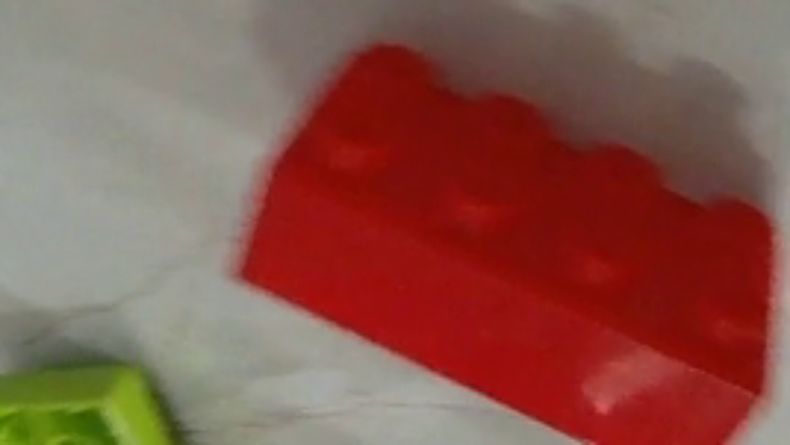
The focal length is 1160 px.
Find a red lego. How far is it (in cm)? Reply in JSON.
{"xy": [514, 263], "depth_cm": 13.4}
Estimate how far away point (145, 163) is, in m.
0.182
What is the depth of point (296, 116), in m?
0.167
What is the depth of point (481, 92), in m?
0.155
